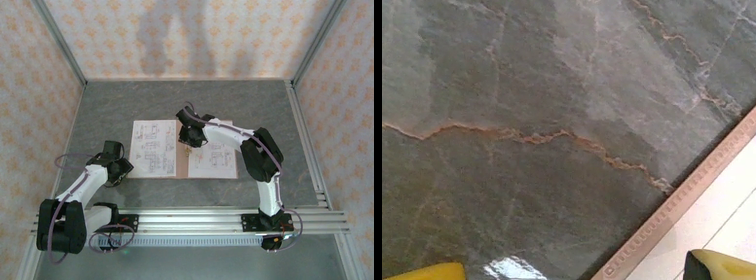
Depth to the point at [665, 84], please. Use a full sentence. Answer: Along the camera's viewing axis, the point at [665, 84] is 3.8 inches out.
How much distance lies between the table seen at [507, 90] and the point at [665, 84], point to point? Use a full sentence. Answer: The table seen at [507, 90] and the point at [665, 84] sit about 1.6 inches from each other.
Distance, the point at [384, 72] to the point at [407, 128]? Use a full sentence. Answer: As the crow flies, the point at [384, 72] to the point at [407, 128] is 0.5 inches.
